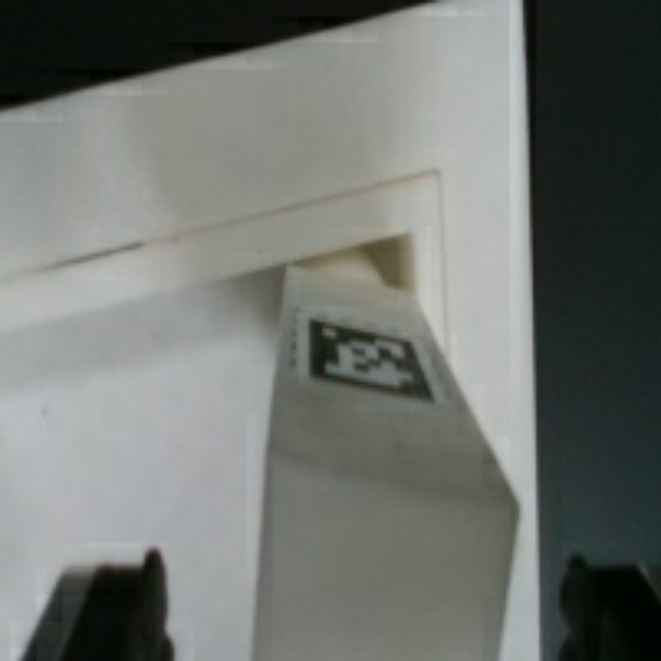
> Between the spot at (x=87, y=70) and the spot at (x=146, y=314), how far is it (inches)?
1.6 in.
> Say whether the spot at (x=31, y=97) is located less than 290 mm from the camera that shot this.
Yes.
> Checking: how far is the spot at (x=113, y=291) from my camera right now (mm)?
127 mm.
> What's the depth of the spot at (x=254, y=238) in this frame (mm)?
124 mm.
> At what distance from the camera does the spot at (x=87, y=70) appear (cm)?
14.0 cm.
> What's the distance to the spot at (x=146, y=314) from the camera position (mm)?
150 mm.
